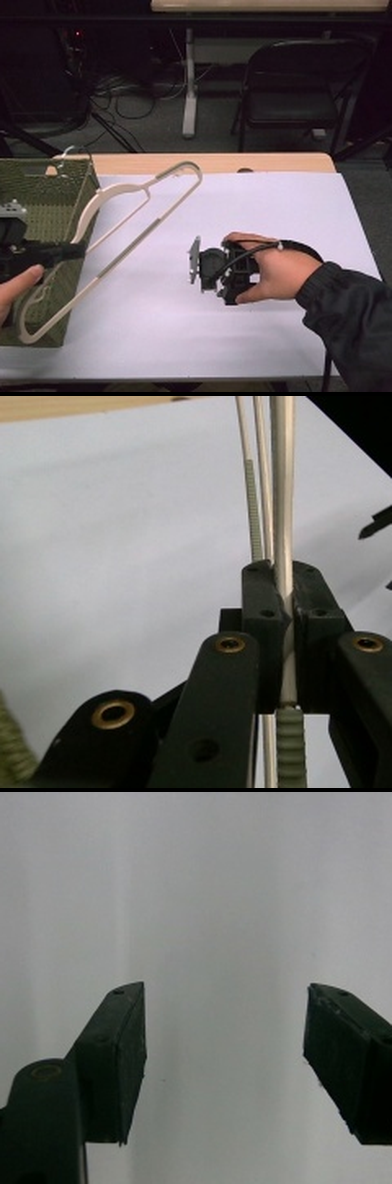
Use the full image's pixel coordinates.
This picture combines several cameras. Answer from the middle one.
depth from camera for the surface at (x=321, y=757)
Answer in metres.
About 0.295 m

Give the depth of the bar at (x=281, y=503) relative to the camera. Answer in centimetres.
About 8.8 cm

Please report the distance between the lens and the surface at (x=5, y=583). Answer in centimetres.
About 31.9 cm

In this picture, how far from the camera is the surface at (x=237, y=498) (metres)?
About 0.442 m

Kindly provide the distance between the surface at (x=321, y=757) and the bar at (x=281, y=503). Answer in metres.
About 0.280 m

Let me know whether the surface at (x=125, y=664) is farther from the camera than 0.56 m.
No

